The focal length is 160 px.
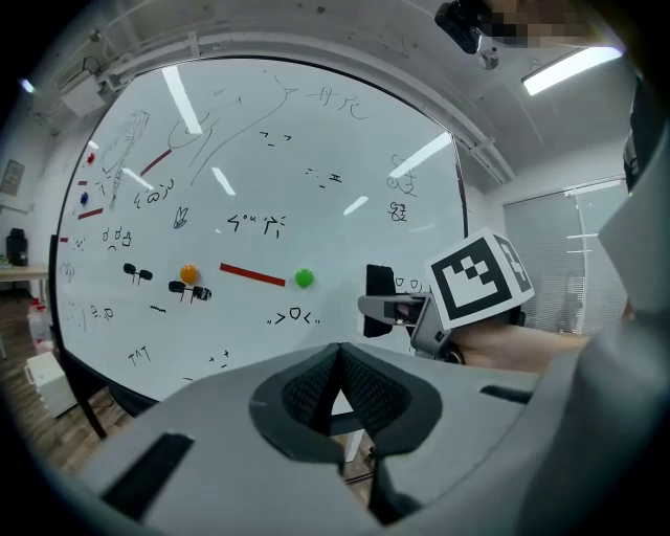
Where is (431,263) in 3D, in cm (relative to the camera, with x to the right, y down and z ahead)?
(8.5, -0.3, 13.0)

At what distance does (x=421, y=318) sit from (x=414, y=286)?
22.2 cm

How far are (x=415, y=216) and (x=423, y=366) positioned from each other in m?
0.34

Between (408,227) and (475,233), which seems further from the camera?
(408,227)

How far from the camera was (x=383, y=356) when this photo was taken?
87 mm

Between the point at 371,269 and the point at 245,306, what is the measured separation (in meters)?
0.21

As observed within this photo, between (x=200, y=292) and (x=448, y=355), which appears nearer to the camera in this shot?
(x=448, y=355)

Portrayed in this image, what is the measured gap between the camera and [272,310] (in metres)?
0.24

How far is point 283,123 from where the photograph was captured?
24.1 centimetres

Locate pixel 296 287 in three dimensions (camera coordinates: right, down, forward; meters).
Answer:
(-0.065, 0.034, 0.252)

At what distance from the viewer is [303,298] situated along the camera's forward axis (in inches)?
10.04

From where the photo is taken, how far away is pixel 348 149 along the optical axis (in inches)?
11.16

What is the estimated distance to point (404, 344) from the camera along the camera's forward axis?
1.055 feet

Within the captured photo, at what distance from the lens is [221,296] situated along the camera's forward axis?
214mm

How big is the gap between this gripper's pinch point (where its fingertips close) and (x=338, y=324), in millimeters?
171

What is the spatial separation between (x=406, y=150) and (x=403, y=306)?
1.317 ft

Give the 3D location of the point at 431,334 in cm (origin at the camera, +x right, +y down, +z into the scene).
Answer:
(8.3, 6.0, 12.0)

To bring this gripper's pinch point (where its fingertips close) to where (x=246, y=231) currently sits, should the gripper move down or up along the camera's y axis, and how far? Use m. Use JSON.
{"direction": "up", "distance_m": 0.109}

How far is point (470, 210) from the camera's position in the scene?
5.768ft

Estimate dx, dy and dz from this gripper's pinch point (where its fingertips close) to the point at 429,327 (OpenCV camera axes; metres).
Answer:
(0.074, 0.000, 0.013)

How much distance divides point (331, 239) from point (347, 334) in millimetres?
176

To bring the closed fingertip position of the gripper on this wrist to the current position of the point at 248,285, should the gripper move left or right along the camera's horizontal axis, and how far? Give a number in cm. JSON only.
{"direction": "left", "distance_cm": 14.6}

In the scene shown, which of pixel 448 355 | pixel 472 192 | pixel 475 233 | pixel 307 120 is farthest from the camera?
pixel 472 192

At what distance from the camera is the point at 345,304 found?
0.913 feet

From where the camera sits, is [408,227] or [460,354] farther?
[408,227]

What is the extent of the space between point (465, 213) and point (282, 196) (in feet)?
1.73

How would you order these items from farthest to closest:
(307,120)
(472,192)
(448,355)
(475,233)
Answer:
(472,192)
(307,120)
(448,355)
(475,233)
